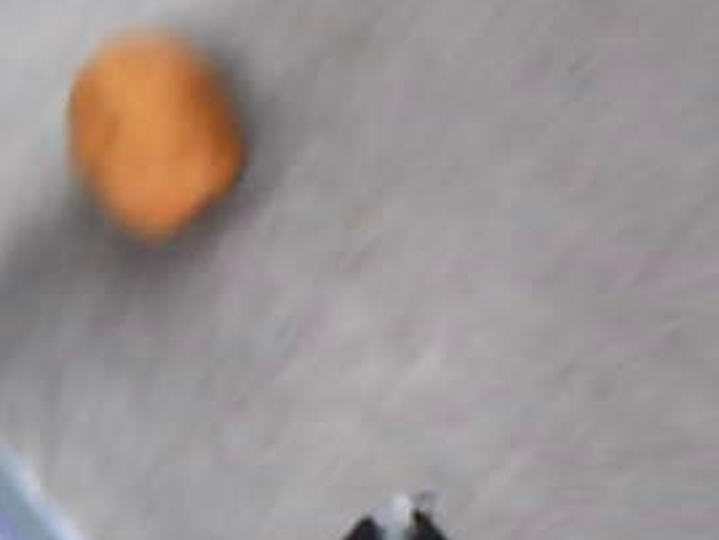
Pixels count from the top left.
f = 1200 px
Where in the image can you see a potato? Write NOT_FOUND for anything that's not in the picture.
156,135

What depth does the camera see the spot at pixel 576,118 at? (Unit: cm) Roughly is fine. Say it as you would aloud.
Forty-three centimetres.

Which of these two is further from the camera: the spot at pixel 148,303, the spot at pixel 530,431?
The spot at pixel 148,303.

